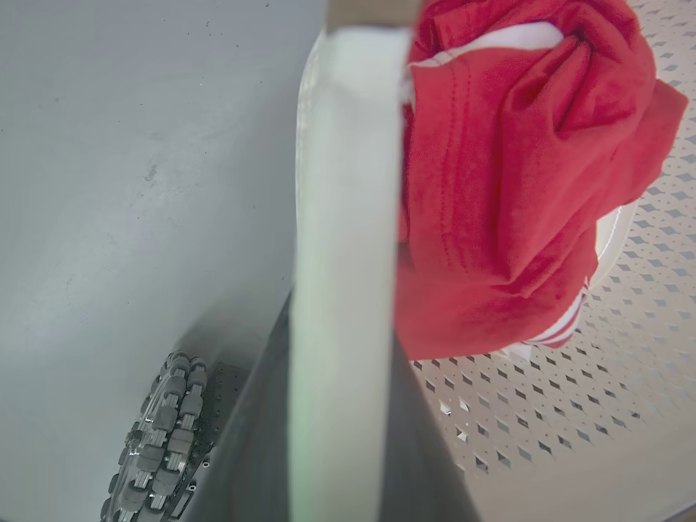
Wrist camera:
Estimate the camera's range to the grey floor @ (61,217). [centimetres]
Depth: 39.9cm.

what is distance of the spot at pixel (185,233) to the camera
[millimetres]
I'd say 439mm.

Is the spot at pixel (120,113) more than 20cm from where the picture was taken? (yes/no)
yes

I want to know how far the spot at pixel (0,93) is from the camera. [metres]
0.348m.

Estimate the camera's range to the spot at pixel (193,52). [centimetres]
I'd say 37.6cm.

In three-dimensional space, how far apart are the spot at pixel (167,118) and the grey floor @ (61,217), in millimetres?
approx 170mm

